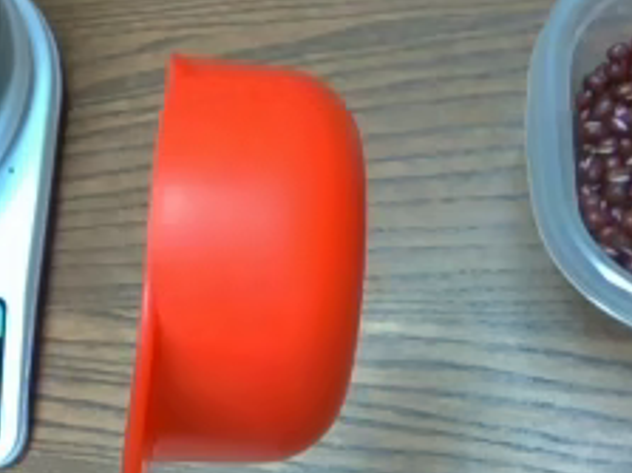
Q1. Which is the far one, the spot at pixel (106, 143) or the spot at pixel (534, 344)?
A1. the spot at pixel (106, 143)

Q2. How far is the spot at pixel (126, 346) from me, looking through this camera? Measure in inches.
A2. 13.5 inches

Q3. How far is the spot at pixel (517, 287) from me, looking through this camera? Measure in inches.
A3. 12.8 inches

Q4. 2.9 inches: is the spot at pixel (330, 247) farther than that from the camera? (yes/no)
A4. yes

